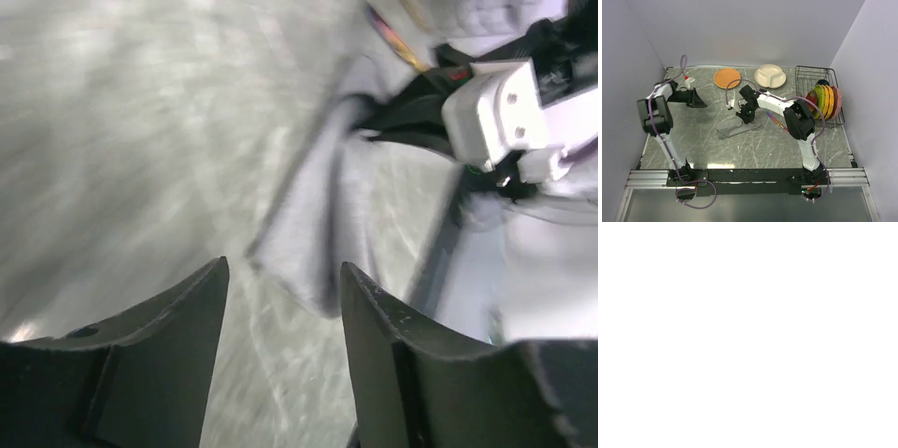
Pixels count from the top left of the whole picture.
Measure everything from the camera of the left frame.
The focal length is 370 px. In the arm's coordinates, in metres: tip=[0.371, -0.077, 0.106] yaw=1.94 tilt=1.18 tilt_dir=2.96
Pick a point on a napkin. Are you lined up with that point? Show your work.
Napkin: at (313, 224)
Spot straight below the gripper: (156, 257)
Offset right in the image ≈ 0.146 m
Offset up in the image ≈ 0.023 m
Image right, in the arm's axes = (cos(yaw), sin(yaw)) = (cos(1.94), sin(1.94)) = (-0.361, 0.933)
Image up, in the arm's axes = (-sin(yaw), cos(yaw)) = (-0.933, -0.361)
Move = offset right × image right + offset up × image up = 0.146 × (-0.361, 0.933) + 0.023 × (-0.933, -0.361) = (-0.074, 0.128) m
New position = tip + move = (0.371, -0.077) + (-0.074, 0.128) = (0.297, 0.051) m
Distance to move = √((-0.074)² + 0.128²) = 0.148 m
Lined up (within 0.02 m)? 0.148 ≥ 0.02, so no
